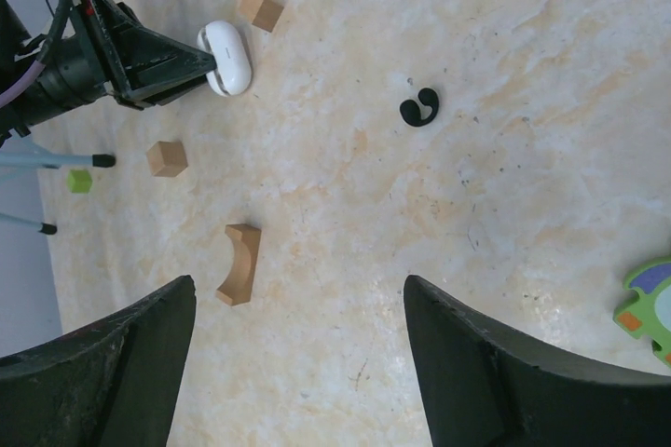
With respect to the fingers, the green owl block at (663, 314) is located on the right.
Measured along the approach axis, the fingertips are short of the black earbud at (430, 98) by 161 millimetres.
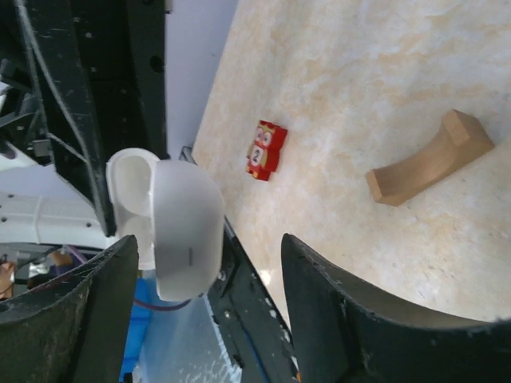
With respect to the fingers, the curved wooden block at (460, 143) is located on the right.
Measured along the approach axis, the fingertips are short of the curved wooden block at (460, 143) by 72 millimetres.
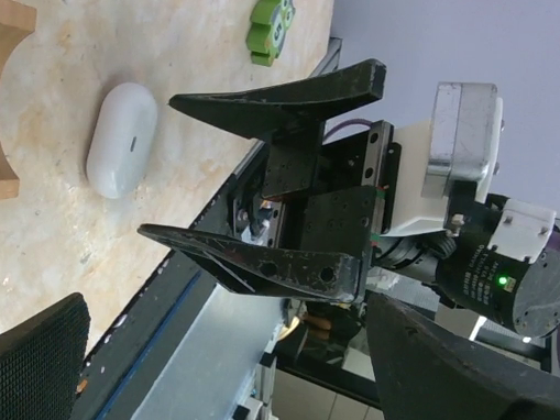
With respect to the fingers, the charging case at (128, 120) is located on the left.
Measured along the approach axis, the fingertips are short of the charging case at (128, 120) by 148 millimetres.
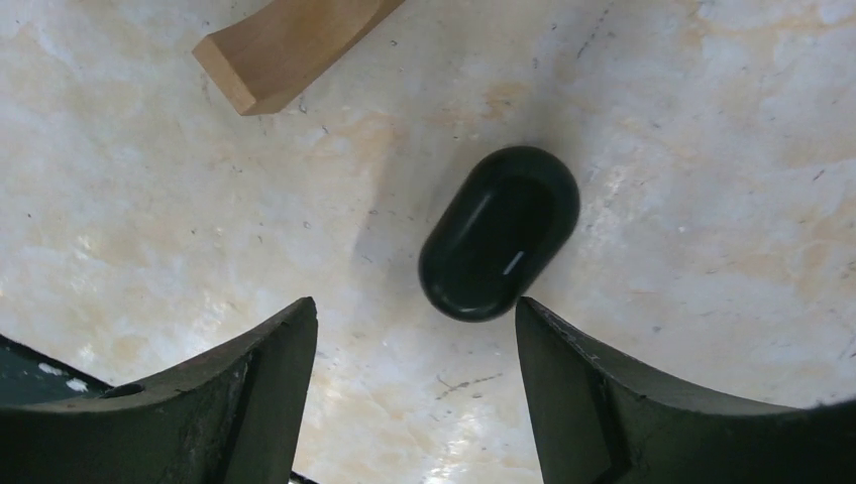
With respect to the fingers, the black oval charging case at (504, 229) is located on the right.
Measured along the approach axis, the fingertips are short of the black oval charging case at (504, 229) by 15 millimetres.
